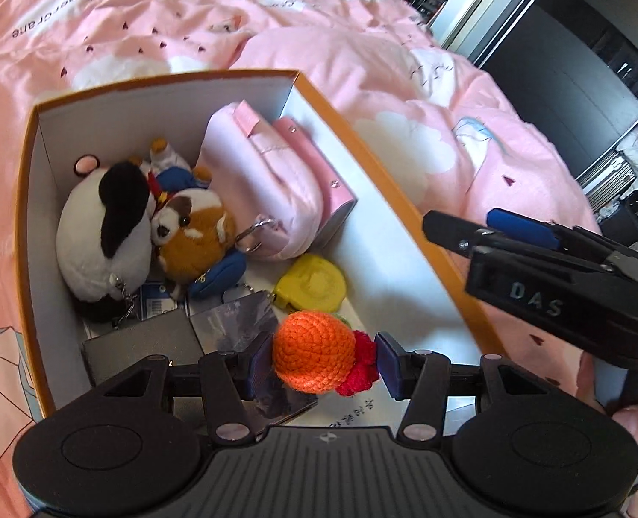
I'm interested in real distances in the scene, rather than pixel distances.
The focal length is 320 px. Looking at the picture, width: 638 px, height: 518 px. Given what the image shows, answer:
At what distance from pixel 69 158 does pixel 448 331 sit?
0.302 m

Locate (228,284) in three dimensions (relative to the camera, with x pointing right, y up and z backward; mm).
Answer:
(-64, -18, -220)

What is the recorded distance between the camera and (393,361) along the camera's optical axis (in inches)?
4.35

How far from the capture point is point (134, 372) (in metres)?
0.081

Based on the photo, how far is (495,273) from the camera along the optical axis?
0.104m

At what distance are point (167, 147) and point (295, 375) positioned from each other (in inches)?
7.78

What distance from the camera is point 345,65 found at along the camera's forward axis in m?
0.338

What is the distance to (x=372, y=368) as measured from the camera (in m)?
0.137

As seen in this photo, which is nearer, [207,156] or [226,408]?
[226,408]

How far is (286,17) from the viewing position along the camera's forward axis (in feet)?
1.730

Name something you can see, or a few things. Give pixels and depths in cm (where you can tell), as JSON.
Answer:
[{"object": "crocheted orange toy", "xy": [313, 354], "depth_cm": 12.8}, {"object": "black-and-white plush", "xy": [106, 230], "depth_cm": 14.8}, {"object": "yellow tape measure", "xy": [313, 288], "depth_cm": 24.8}, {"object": "pink fabric pouch", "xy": [271, 179], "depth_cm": 20.8}, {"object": "brown-and-white plush dog", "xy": [198, 234], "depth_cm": 19.7}, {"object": "pink bedspread", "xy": [476, 119]}]

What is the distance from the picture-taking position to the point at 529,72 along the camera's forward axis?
1.292m

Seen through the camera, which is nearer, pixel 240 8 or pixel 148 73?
pixel 148 73

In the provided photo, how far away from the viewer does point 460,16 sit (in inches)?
84.80

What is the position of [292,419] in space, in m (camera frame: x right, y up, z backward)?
(-0.018, -0.103, -0.188)

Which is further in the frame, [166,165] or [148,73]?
[148,73]

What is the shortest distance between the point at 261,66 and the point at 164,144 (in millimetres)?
181

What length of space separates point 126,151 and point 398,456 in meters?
0.263
